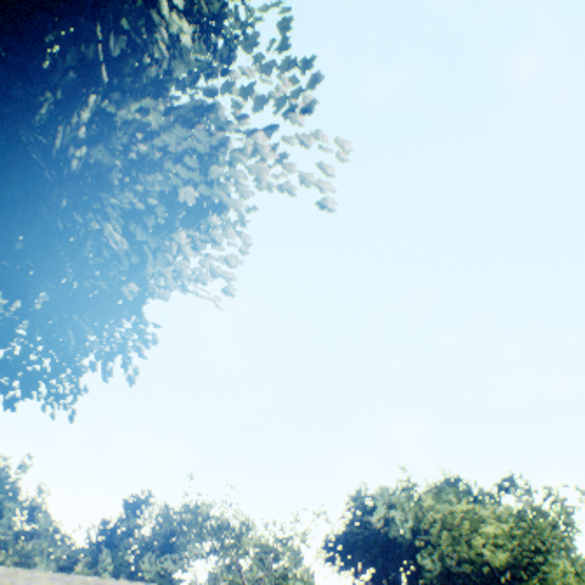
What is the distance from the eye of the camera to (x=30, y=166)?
23.5 ft

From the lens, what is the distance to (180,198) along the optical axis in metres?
11.9

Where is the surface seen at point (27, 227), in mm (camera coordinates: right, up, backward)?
(-3470, 838, -6882)

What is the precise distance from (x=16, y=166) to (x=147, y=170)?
6.16ft

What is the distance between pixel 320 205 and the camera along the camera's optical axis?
12.9 metres

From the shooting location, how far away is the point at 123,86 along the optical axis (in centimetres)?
731

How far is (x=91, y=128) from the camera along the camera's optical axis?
7.50m

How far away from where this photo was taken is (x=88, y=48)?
7.26 m

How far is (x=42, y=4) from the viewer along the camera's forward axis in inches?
262

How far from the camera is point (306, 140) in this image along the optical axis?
14.1 m

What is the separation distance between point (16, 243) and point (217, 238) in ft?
26.6

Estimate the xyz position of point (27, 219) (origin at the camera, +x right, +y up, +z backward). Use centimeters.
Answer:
(-382, 105, -758)

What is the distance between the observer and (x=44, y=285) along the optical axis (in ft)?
24.3

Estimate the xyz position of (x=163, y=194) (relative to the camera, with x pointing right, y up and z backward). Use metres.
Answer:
(-2.65, 1.92, -11.01)
